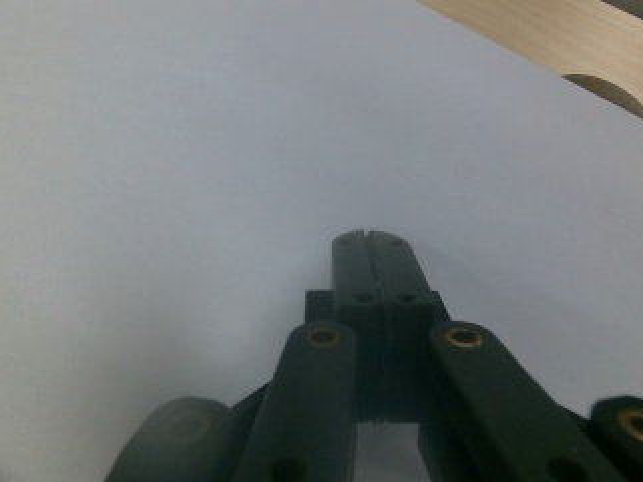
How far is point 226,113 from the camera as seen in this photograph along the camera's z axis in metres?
0.14

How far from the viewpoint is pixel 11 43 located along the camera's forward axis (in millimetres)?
142

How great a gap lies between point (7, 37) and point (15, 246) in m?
0.08

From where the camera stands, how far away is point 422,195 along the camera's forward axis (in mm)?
129

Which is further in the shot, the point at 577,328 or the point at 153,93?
the point at 153,93

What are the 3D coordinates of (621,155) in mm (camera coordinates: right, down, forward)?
(101, -29, 144)

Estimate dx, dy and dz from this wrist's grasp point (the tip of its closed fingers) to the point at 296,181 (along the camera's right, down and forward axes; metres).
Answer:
(-0.017, -0.024, 0.015)

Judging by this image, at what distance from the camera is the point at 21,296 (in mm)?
105

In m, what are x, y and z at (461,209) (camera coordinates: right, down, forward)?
(0.041, -0.009, 0.128)

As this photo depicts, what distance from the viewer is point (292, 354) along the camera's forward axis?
0.216 ft

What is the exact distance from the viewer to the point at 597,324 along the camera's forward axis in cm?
11.5

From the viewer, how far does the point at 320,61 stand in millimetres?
151

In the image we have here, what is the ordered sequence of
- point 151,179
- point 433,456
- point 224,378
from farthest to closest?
point 151,179
point 224,378
point 433,456

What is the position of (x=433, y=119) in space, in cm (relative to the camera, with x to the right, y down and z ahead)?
(3.7, -4.0, 14.3)

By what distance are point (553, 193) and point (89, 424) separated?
139mm

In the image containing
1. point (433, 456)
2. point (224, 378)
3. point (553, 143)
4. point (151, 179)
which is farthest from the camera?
point (553, 143)

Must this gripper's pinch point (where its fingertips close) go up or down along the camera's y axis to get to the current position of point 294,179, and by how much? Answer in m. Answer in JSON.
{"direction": "up", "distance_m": 0.024}

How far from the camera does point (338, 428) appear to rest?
0.165ft

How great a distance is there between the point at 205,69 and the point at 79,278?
0.257ft

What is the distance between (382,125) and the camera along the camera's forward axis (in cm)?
14.0

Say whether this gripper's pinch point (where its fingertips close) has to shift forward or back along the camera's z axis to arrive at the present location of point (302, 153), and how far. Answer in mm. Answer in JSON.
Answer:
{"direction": "forward", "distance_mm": 20}

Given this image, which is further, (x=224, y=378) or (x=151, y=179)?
(x=151, y=179)

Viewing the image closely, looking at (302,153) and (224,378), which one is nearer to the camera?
(224,378)

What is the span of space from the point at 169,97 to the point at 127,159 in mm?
26

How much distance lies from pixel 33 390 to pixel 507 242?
0.407 feet

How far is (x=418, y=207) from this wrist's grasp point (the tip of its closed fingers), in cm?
2.8

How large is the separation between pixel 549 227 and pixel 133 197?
119 mm
